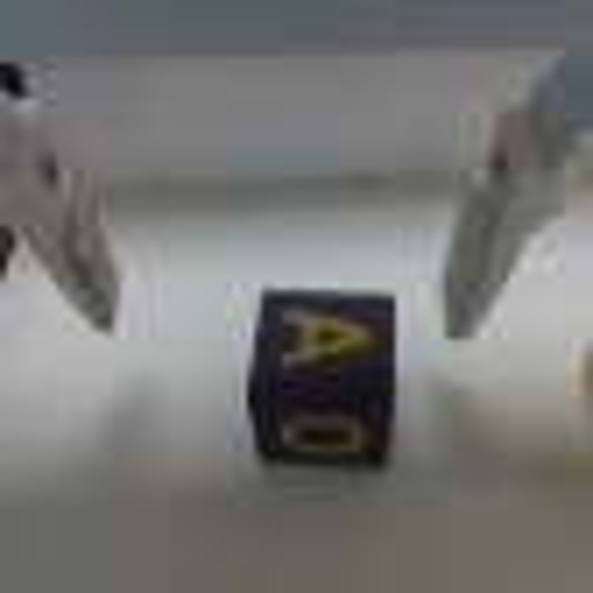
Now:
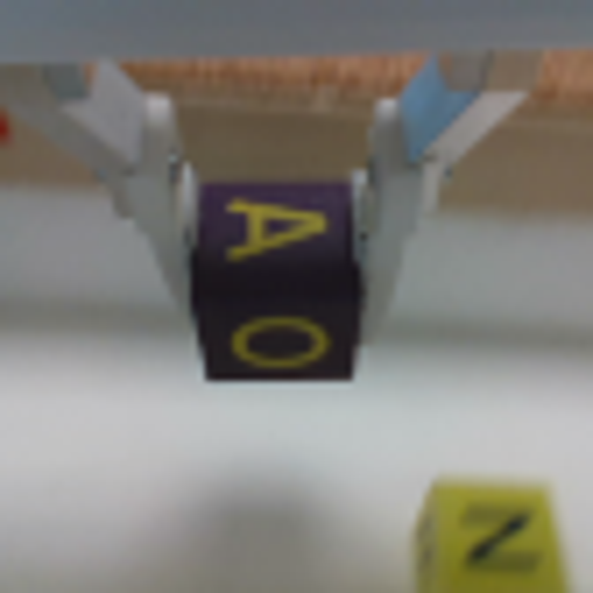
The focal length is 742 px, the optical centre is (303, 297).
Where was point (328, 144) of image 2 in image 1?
out of view
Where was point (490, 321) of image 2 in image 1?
out of view
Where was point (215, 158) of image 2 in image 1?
out of view
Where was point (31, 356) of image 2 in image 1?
[137, 238]
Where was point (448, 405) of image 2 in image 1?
out of view
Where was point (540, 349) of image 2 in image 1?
out of view
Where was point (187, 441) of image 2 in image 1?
hidden
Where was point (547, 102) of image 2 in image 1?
out of view
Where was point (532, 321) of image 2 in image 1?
out of view
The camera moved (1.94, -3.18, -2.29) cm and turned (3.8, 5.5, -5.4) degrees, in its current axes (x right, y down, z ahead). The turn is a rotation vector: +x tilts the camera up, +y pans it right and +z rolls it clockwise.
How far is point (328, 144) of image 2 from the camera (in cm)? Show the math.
Match in image 1: out of view, so can't triangulate
Estimated depth ≈ 21.7 cm
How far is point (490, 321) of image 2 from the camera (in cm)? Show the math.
Match in image 1: out of view, so can't triangulate
Estimated depth ≈ 29.4 cm
